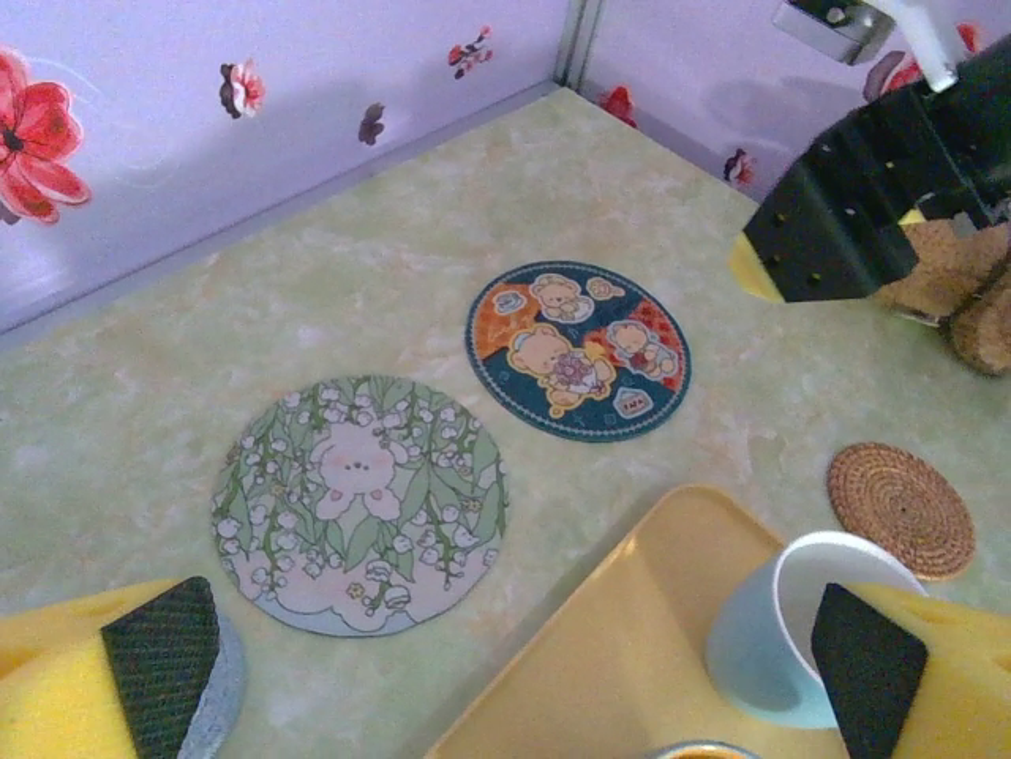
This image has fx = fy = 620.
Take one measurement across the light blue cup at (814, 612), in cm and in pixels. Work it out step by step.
True size ≈ 10.9 cm
Endpoints: (748, 712), (863, 539)
Size in the image = √((863 − 748)² + (712 − 539)²) = 208 px
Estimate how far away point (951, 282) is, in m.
0.523
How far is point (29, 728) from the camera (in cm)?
6.4
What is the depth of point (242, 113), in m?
0.480
